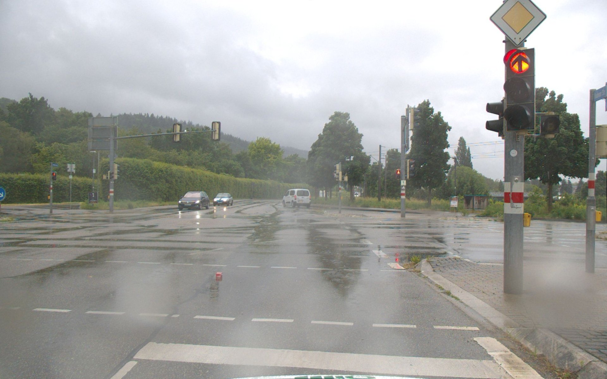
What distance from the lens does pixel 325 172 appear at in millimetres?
54238

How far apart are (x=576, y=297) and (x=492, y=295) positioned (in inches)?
45.1

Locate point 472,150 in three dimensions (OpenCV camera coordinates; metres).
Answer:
(2.50, -0.52, 7.77)

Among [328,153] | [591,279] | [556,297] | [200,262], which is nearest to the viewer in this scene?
[556,297]

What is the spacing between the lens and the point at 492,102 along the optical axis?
786 cm

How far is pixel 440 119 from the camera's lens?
145 ft

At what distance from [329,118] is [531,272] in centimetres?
4631

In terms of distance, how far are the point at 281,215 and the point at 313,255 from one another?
19043 mm

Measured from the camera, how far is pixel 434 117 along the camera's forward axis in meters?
44.0

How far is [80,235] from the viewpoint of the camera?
16.6 meters

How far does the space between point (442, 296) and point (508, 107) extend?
2.93 m

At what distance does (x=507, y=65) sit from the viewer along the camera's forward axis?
738cm

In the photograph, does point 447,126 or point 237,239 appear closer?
point 237,239

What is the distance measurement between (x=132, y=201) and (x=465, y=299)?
45557mm

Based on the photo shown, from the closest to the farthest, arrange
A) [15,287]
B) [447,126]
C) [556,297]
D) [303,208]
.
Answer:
[556,297]
[15,287]
[447,126]
[303,208]

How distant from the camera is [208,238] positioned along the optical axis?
51.9 ft

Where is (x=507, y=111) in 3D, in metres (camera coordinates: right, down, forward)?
(2.88, -1.03, 7.38)

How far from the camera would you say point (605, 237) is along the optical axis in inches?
701

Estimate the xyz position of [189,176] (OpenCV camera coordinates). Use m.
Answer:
(-14.10, -1.12, 60.32)

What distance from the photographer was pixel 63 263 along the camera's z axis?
1033cm

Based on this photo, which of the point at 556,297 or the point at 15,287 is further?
the point at 15,287

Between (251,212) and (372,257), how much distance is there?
77.7ft

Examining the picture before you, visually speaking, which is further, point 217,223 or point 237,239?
point 217,223
